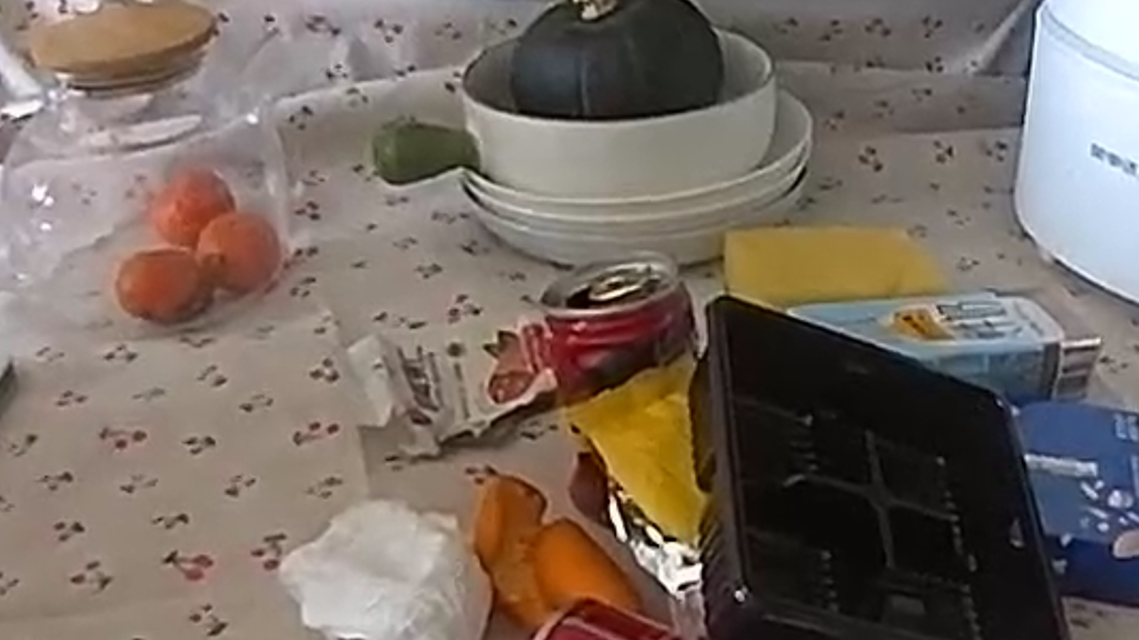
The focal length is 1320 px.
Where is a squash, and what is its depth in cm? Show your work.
Pixel: (619, 97)
Edge pixels: (511, 47), (722, 54)
Size in the image = √((722 − 511)² + (54 − 47)²) = 211 px
True size ≈ 9.9 cm
Depth = focal length × true size ÷ size in the image = 1320 × 9.9 ÷ 211 = 61.9 cm
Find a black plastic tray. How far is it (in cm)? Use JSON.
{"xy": [875, 496], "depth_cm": 38.2}
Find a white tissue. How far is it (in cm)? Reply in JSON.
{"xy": [395, 587], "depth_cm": 37.3}
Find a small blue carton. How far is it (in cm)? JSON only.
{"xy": [1088, 502], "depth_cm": 42.7}
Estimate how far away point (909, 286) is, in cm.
53.8
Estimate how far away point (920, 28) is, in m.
0.735
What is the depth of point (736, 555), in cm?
33.4
